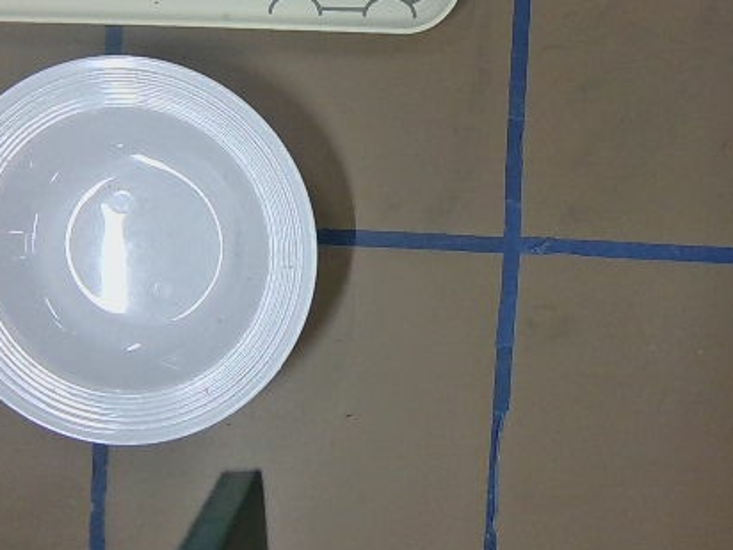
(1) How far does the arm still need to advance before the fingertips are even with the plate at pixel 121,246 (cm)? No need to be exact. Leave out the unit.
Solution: 34
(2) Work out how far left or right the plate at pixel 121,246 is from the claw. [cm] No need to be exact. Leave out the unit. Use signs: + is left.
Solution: 21
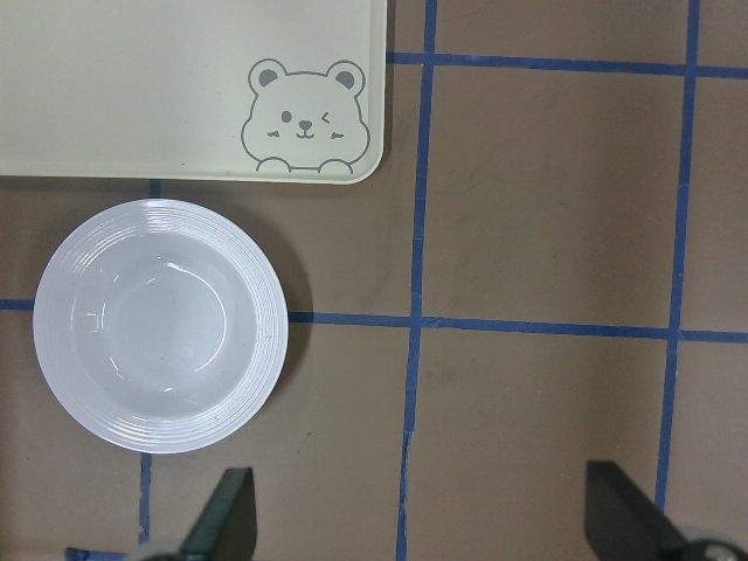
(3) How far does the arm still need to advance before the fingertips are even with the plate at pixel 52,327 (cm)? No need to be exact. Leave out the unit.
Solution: 31
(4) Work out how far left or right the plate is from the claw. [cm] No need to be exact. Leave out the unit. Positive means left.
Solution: 30
